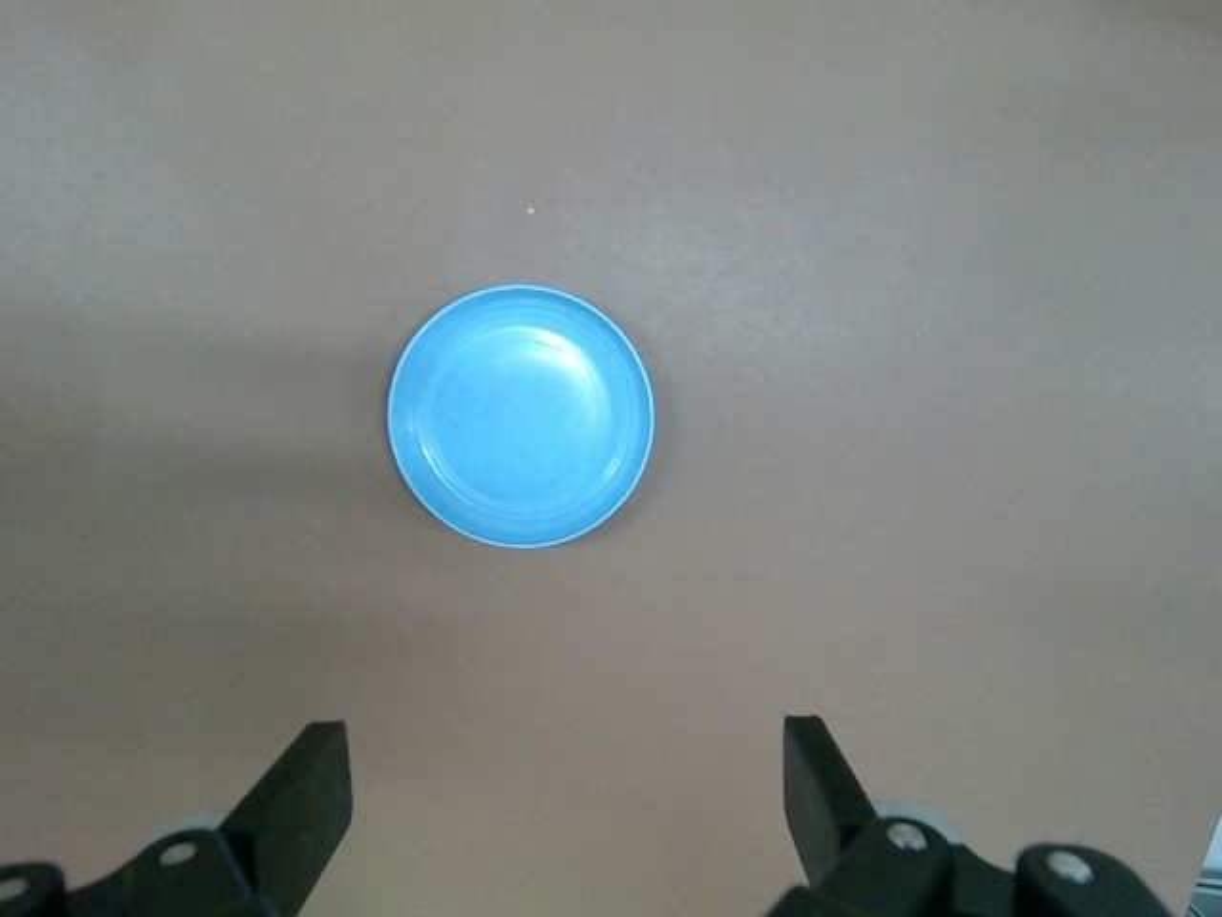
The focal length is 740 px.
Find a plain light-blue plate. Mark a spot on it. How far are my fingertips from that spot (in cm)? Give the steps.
Where the fingertips would meet: at (567, 730), depth ≈ 16.4 cm
Plain light-blue plate: at (520, 409), depth ≈ 56.8 cm
Forward = object depth − fingertip depth = 56.8 − 16.4 = 40.4 cm
Right of the fingertips ≈ -6.2 cm
Down from the fingertips ≈ -9.9 cm
Straight-line distance = √(forward² + right² + down²) = √(40.4² + (-6.2)² + (-9.9)²) = 42.1 cm
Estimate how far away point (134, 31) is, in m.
0.513
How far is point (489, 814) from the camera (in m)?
0.640
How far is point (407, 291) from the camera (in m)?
0.555
